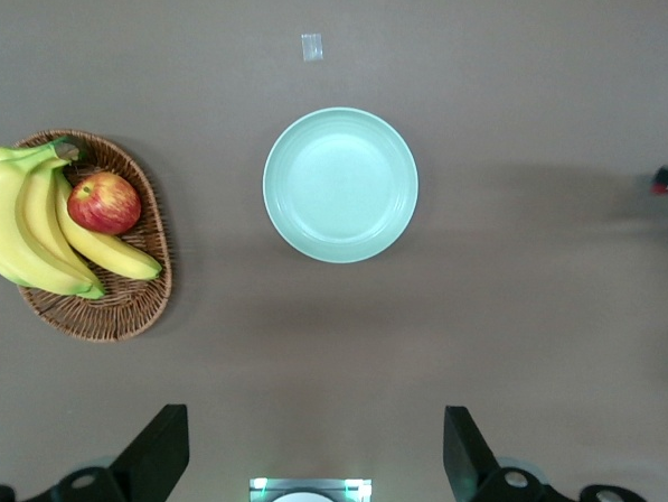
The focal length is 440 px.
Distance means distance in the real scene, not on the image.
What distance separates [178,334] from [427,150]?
0.435m

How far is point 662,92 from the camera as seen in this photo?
0.549 metres

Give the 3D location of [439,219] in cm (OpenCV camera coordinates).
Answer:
(14.4, -4.4, 59.0)

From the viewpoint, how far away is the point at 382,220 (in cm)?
57.9

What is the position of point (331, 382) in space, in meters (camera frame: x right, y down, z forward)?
(-0.003, 0.197, 0.651)

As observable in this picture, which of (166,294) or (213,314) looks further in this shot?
(213,314)

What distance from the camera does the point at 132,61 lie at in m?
0.540

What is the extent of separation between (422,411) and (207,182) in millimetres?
463

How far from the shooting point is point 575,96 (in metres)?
0.550

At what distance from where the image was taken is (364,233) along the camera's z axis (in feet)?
1.918

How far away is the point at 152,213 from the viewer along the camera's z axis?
56.1 centimetres

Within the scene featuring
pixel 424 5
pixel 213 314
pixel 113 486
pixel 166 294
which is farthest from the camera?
pixel 213 314

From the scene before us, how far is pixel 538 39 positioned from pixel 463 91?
11.0cm

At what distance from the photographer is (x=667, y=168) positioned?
22.36 inches

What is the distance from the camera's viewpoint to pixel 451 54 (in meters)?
0.537

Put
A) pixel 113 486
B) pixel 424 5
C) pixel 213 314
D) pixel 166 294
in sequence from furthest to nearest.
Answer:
pixel 213 314 > pixel 166 294 > pixel 424 5 > pixel 113 486

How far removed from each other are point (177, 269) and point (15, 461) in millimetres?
419

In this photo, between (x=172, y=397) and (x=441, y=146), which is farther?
(x=172, y=397)

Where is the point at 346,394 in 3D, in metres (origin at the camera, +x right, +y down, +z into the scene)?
(0.019, 0.218, 0.657)

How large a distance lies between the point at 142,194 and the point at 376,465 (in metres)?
0.536

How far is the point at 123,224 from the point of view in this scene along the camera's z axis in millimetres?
537

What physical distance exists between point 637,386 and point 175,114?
0.780 meters
